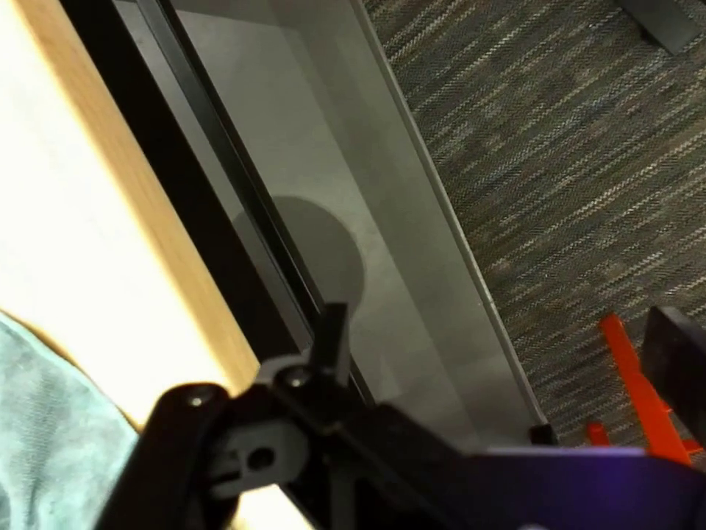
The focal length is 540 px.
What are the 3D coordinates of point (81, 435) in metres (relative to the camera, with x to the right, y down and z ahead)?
(-0.158, 0.100, 0.330)

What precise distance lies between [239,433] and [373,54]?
1176 mm

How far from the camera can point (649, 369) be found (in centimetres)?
15.1

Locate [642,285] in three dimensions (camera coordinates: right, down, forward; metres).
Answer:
(0.624, 0.044, 1.116)

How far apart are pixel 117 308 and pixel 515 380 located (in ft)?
3.694

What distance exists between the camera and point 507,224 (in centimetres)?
117.8

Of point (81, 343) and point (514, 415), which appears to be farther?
point (514, 415)

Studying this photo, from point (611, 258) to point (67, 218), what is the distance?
109.4cm

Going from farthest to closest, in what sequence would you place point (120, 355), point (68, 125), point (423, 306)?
point (423, 306)
point (120, 355)
point (68, 125)

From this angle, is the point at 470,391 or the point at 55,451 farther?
the point at 470,391

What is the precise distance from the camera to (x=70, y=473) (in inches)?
13.44

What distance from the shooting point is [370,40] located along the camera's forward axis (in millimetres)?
1171

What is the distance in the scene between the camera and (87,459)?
34.0 cm

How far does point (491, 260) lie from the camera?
1.207 meters

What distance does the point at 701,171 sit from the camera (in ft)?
3.382

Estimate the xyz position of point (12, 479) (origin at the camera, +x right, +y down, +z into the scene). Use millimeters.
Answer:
(-195, 124, 329)

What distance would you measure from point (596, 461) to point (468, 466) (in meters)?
0.026

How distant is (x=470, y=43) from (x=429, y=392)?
0.808 metres

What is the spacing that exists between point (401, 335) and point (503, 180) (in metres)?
0.439

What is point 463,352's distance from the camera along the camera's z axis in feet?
4.182

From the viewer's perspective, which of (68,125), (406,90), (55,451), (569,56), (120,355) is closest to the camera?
(68,125)

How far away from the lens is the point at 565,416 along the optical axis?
1243 millimetres

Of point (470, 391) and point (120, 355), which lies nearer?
point (120, 355)
